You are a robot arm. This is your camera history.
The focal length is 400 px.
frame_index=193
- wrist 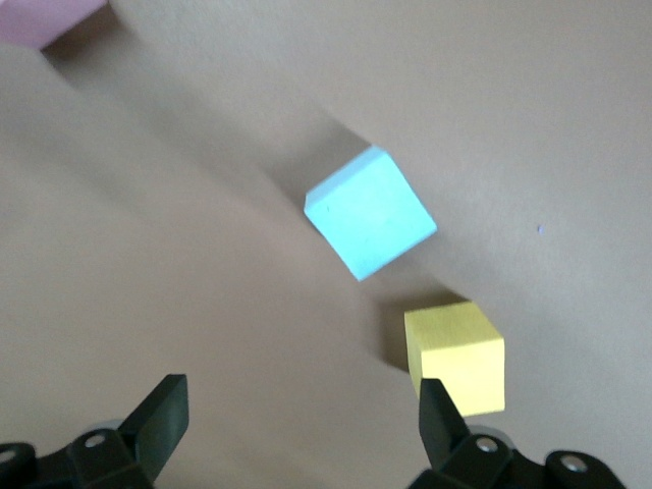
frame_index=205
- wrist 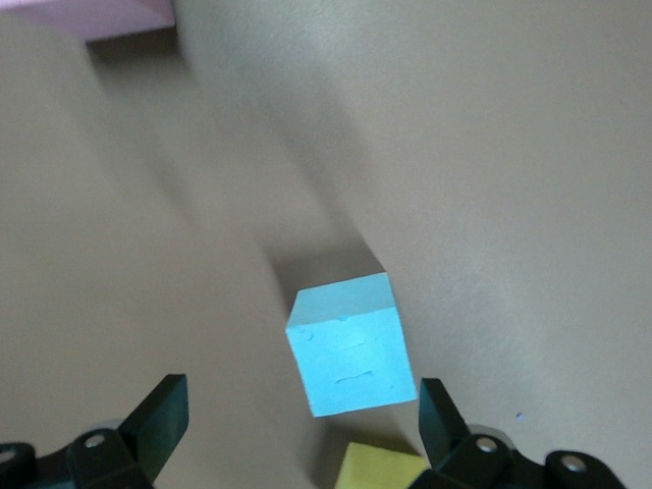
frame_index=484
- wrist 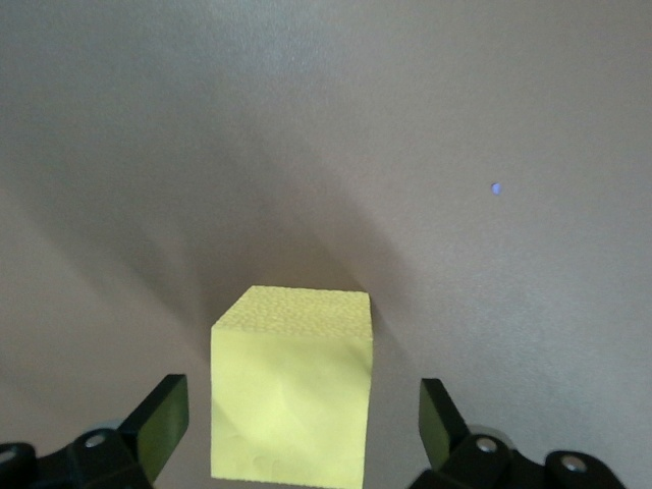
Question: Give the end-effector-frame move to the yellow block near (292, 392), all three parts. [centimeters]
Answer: 0.3 centimetres left, 1.1 centimetres up and 1.9 centimetres back.

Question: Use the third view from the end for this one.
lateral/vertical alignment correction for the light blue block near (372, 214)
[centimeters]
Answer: 3.7 centimetres right and 7.6 centimetres up.

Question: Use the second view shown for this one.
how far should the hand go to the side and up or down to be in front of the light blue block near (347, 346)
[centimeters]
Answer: 2.0 centimetres right and 0.4 centimetres up.

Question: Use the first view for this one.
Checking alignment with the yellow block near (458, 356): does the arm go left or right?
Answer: Right.

